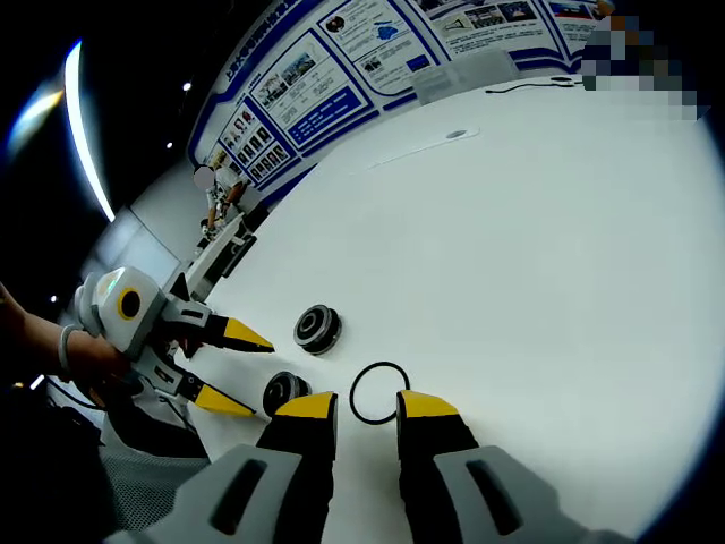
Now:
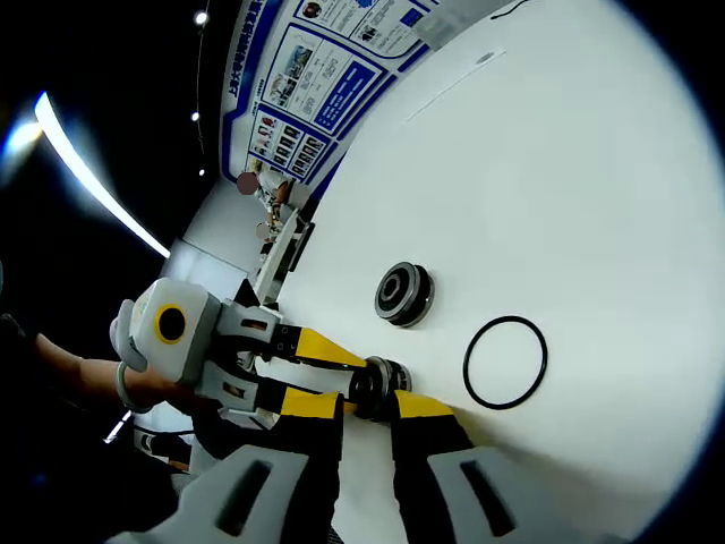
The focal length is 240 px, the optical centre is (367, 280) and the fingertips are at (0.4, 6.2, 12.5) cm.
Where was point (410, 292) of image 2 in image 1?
[322, 329]
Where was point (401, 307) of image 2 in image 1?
[313, 339]
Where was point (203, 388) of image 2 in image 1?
[138, 365]
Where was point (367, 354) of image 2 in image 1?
[282, 368]
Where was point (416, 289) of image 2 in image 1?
[326, 328]
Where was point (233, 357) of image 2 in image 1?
[166, 348]
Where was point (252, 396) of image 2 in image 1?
[175, 383]
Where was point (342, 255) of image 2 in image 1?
[275, 279]
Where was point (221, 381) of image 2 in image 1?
[154, 364]
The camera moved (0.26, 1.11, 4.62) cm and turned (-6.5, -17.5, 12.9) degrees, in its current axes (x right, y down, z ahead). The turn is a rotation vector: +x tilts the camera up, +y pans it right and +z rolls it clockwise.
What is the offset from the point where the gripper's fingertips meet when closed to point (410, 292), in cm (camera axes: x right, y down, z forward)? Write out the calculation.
Same point in image 1: (322, 329)
Lens distortion: small
Without the rotation = (322, 329) rotated by (6.5, 17.5, -12.9) degrees = (404, 301)
Shift in y = 301 - 292 = 9 px, too small to triangulate
Estimated depth ≈ 14.3 cm
Right of the camera = (x - centre x) × depth / focal length = (410 - 367) × 14.3 / 240 = 2.6 cm
Down from the camera = (y - centre y) × depth / focal length = (292 - 280) × 14.3 / 240 = 0.7 cm
Offset = (right, down, depth) - fingertips = (2.6, 0.7, 14.3) - (0.4, 6.2, 12.5) = (2.2, -5.5, 1.8) cm
Would closing now pinch that exact spot? no
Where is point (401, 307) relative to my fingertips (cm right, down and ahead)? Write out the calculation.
Same point in image 1: (313, 339)
Lens distortion: small
Without the rotation = (313, 339) rotated by (6.5, 17.5, -12.9) degrees = (398, 312)
Shift in y = 312 - 307 = 5 px, too small to triangulate
Estimated depth ≈ 14.4 cm
Right of the camera = (x - centre x) × depth / focal length = (401 - 367) × 14.4 / 240 = 2.0 cm
Down from the camera = (y - centre y) × depth / focal length = (307 - 280) × 14.4 / 240 = 1.6 cm
Offset = (right, down, depth) - fingertips = (2.0, 1.6, 14.4) - (0.4, 6.2, 12.5) = (1.6, -4.6, 1.9) cm
Would closing now pinch that exact spot? no
